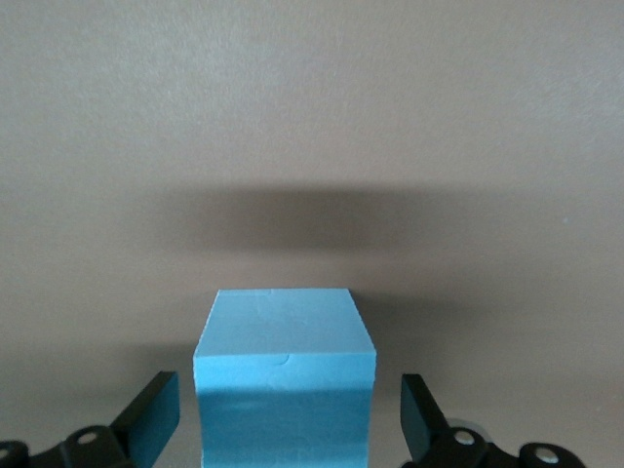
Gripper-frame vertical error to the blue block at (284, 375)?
I'd say 1.9 cm up.
